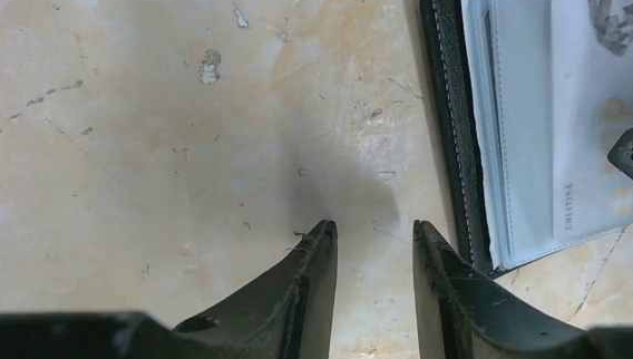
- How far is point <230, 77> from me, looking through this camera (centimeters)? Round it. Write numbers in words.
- thirteen centimetres
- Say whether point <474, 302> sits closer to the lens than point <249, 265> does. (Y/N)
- Y
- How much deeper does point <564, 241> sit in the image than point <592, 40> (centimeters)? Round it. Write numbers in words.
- three centimetres
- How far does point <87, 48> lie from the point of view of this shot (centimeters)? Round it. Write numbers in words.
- twelve centimetres
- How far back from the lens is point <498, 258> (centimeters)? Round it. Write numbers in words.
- sixteen centimetres
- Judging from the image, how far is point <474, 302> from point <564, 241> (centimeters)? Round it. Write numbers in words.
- ten centimetres
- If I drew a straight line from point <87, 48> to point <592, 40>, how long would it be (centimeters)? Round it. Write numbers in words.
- fourteen centimetres
